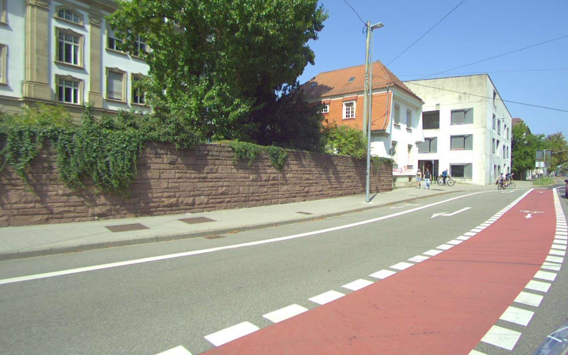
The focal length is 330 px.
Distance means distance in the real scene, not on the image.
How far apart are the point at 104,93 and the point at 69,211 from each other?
2401cm

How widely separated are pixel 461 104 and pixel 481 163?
25.8ft

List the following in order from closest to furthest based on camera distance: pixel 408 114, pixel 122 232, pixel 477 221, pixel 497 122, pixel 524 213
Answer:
pixel 122 232
pixel 477 221
pixel 524 213
pixel 408 114
pixel 497 122

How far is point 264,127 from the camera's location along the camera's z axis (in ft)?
58.7

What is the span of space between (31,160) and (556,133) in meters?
100

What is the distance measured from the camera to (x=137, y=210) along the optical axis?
33.7ft

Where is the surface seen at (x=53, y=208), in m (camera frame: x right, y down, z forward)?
(-6.15, 0.79, 9.00)

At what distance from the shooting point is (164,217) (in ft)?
33.8

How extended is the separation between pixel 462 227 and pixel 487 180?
3726 centimetres

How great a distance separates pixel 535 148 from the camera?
66486mm

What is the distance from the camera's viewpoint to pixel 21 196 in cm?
861

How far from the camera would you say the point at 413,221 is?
35.0 feet

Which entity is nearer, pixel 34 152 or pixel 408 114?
pixel 34 152

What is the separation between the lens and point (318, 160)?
16.8m

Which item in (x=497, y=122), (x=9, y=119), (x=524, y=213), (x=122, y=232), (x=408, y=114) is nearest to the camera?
(x=122, y=232)

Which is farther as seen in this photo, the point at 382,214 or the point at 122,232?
the point at 382,214

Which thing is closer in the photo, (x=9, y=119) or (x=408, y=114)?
(x=9, y=119)

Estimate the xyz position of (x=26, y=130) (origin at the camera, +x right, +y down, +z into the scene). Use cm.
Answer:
(-655, -116, 854)

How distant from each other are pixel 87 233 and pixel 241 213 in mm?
4732

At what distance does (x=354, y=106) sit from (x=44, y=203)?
23002 millimetres

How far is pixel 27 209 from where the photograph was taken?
8699 millimetres

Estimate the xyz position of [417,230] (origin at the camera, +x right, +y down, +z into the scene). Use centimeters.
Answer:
(366, 138, 892)

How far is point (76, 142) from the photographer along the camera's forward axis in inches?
353
